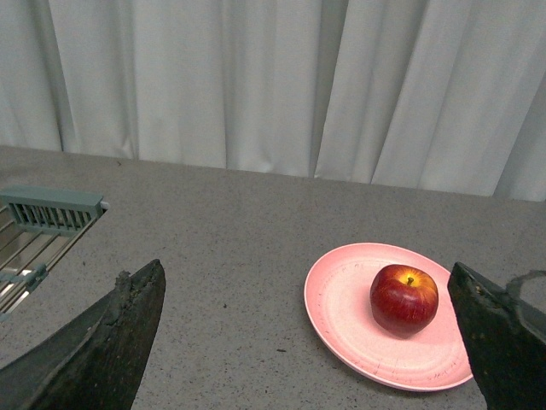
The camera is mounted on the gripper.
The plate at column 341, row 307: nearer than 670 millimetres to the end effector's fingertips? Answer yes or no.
yes
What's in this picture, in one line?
A wrist or gripper camera view of a grey surface with a fruit on a round plate, a rack-like object at the left and a pale curtain behind.
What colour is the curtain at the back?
The curtain is a pale grey-white.
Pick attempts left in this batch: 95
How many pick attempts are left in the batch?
95 pick attempts
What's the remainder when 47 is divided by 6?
The remainder is 5, since 6 times 7 is 42.
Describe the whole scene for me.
A speckled grey tabletop fills most of the view, with a plate holding a single apple-like fruit on the right. A rack-like object with metal bars and green-grey plastic ends is partly visible at the left edge. Dark gripper fingers come in from the lower corners, and a pleated curtain hangs behind the table.
